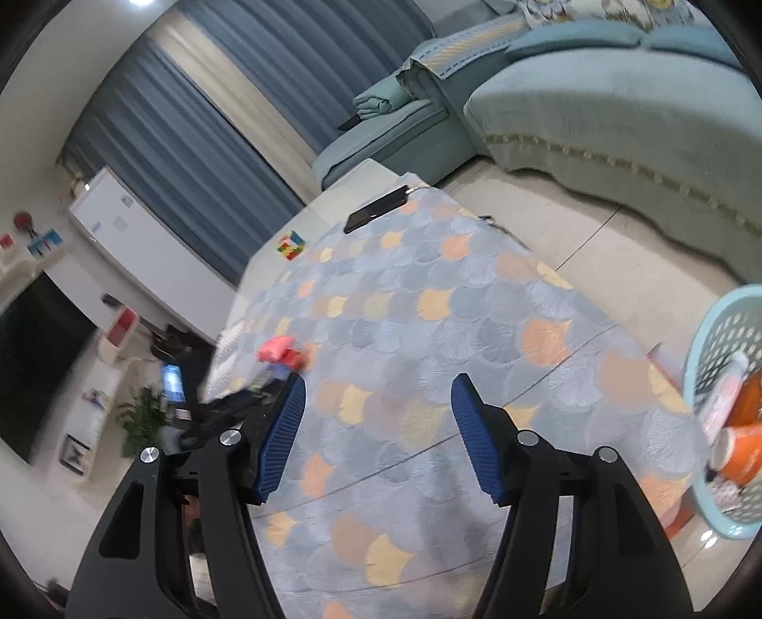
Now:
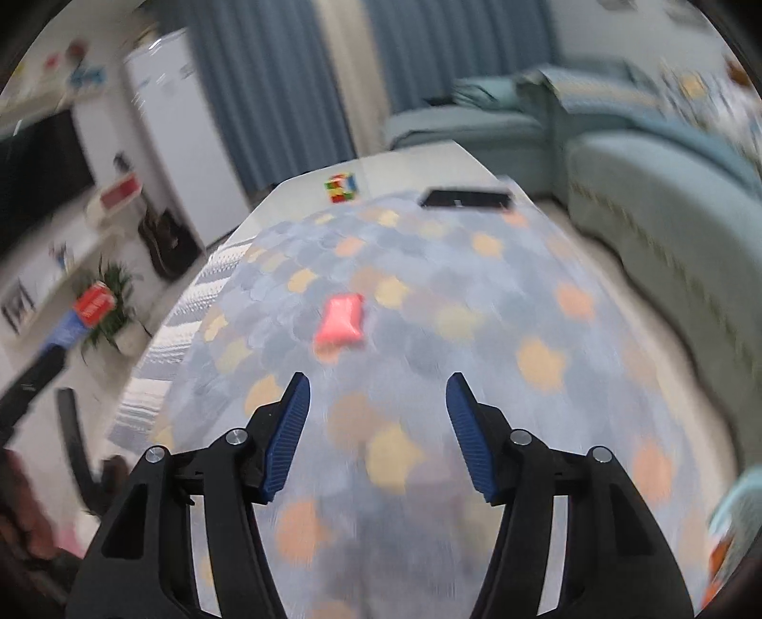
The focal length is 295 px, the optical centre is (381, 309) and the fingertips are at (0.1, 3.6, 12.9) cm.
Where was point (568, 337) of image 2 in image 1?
[453, 279]
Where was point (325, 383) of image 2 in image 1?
[311, 381]
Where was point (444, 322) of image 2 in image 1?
[368, 309]
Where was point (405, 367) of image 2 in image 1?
[351, 348]
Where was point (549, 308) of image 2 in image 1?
[436, 263]
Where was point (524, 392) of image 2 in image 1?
[428, 331]
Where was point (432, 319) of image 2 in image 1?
[362, 310]
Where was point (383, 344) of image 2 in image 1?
[337, 341]
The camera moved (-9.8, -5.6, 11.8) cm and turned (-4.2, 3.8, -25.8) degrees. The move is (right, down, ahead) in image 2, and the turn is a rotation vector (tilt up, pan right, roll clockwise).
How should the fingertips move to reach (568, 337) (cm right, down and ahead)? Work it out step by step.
Match in image 1: (453, 279)
Lens distortion: too large to triangulate
Depth ≈ 23.4 cm
Right of the camera ≈ 17.6 cm
Down from the camera ≈ 2.6 cm
Offset = (right, down, depth) - fingertips = (17.6, 2.6, 23.4) - (0.1, 3.6, 12.9) = (17.5, -1.0, 10.5) cm
Would the fingertips close on that exact spot? no
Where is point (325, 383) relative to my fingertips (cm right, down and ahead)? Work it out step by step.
Match in image 1: (311, 381)
Lens distortion: small
Without the rotation = (311, 381) rotated by (4.2, -3.8, 25.8) degrees = (271, 318)
Shift in y = 318 - 383 = -65 px
Pixels from centre = 318 - 309 = 9 px
Depth = (focal length · move down - pixels from centre · move ahead) / shift = (295 · (-5.6) - 9 · 11.8) / (-65) = (-1652 - 106.2) / (-65) = -1758.2 / (-65) = 27.0 cm
Right of the camera ≈ -5.2 cm
Down from the camera ≈ 7.0 cm
Offset = (right, down, depth) - fingertips = (-5.2, 7.0, 27.0) - (0.1, 3.6, 12.9) = (-5.3, 3.4, 14.1) cm
Would the fingertips close on that exact spot? no
